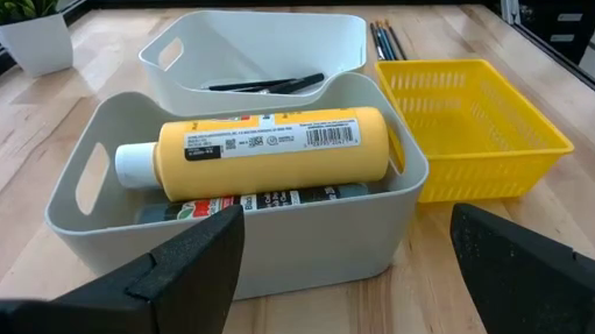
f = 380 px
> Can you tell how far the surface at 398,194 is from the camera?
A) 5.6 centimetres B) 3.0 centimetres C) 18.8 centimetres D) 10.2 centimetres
C)
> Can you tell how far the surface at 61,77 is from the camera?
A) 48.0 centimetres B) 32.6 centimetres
A)
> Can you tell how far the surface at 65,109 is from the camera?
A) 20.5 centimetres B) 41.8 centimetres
B)
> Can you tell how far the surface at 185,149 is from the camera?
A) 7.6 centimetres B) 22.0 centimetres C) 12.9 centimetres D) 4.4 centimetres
B)
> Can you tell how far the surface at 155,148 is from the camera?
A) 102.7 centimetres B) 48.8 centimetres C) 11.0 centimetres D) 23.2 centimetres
D)
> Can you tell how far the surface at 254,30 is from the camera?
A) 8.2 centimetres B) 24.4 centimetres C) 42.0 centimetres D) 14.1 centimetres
C)
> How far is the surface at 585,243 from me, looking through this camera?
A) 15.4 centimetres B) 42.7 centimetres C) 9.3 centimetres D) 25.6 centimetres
D)
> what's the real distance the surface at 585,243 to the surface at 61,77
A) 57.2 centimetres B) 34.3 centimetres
A)
